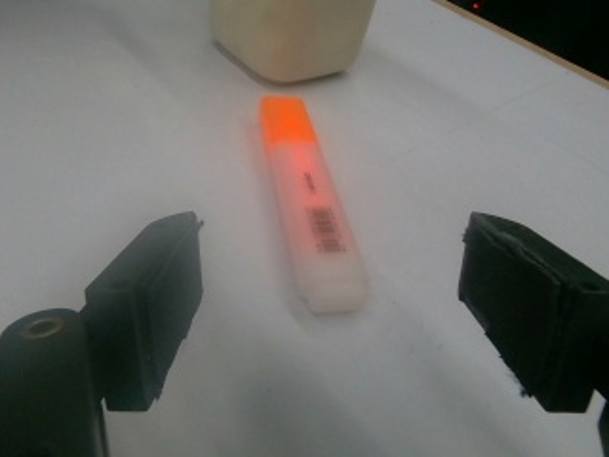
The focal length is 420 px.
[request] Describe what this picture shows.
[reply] A pale, translucent stick-shaped item with an orange end and a barcode lies on a white surface between two dark gripper fingers, with part of a cream-coloured object behind it.
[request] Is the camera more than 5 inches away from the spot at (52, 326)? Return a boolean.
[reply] False
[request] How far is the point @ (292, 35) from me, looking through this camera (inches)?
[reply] About 8.8 inches.
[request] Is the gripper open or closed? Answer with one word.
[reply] Open
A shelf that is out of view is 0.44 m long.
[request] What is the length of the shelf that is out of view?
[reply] The shelf is 0.44 m long.
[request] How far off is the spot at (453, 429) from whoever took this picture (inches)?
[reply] About 5.0 inches.
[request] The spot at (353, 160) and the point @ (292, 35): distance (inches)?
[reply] About 3.0 inches.
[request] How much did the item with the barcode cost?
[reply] The photo doesn't show what it cost, so I can't tell.
